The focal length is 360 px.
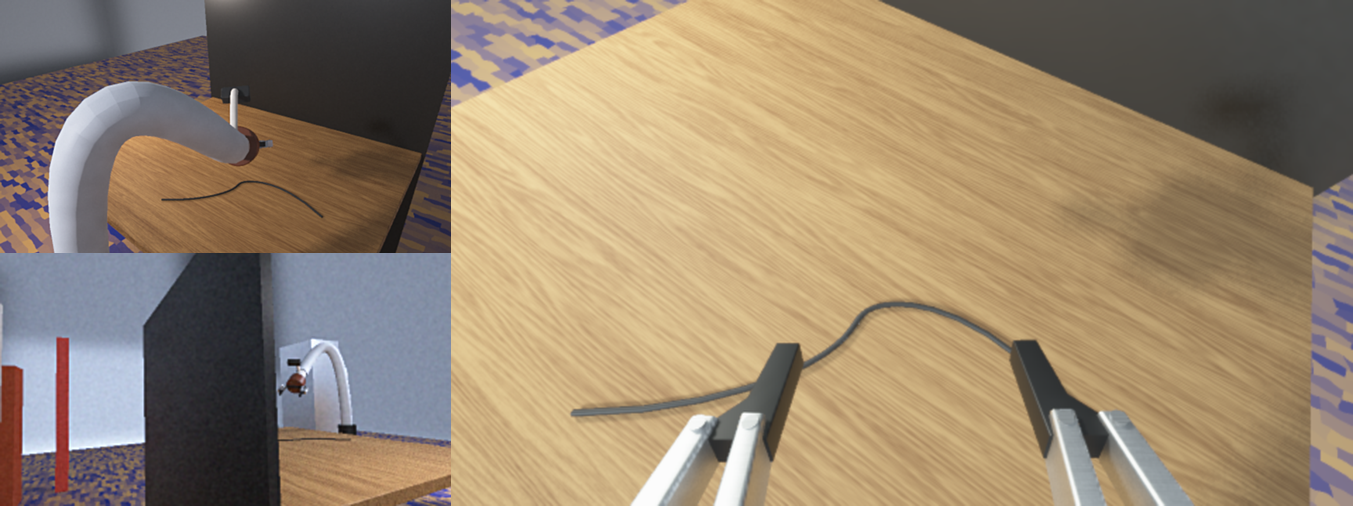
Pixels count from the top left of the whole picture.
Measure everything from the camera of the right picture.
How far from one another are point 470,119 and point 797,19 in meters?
0.429

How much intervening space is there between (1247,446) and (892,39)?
652mm

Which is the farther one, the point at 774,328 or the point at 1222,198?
the point at 1222,198

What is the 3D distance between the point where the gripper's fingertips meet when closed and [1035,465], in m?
0.222

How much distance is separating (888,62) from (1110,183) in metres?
0.356

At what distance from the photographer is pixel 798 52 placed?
53.1 cm

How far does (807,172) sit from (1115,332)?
367mm

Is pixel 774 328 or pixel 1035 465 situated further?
pixel 774 328

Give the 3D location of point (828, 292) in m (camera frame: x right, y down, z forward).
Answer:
(-0.071, 0.037, 0.342)

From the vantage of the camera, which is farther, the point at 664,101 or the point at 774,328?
the point at 664,101

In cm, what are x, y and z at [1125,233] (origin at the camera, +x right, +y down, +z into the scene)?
(25.6, -2.2, 41.0)

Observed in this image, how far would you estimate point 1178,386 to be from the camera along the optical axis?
12.77 inches

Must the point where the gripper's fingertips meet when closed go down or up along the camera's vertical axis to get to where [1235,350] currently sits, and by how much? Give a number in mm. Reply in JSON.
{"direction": "down", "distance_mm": 57}

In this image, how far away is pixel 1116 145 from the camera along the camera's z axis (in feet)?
1.597

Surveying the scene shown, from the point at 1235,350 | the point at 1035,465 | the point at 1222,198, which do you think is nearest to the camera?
the point at 1035,465

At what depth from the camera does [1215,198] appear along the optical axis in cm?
45.1

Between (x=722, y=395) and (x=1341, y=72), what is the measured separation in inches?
27.70

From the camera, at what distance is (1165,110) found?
19.98 inches

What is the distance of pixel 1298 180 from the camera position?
0.480 m

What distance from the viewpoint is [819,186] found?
15.99 inches

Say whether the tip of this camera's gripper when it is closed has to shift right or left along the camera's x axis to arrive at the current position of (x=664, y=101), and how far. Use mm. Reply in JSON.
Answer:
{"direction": "left", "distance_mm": 303}

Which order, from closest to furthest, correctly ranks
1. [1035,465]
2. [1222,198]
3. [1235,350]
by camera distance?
[1035,465]
[1235,350]
[1222,198]

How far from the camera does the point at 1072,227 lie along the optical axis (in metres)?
0.408

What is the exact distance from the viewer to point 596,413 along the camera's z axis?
27.0 cm

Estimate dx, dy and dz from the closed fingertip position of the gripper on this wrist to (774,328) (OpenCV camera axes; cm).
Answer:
(-11.6, 3.0, 18.4)

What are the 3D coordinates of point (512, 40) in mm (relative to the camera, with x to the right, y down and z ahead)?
(-1615, -885, 1483)

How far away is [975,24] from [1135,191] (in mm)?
355
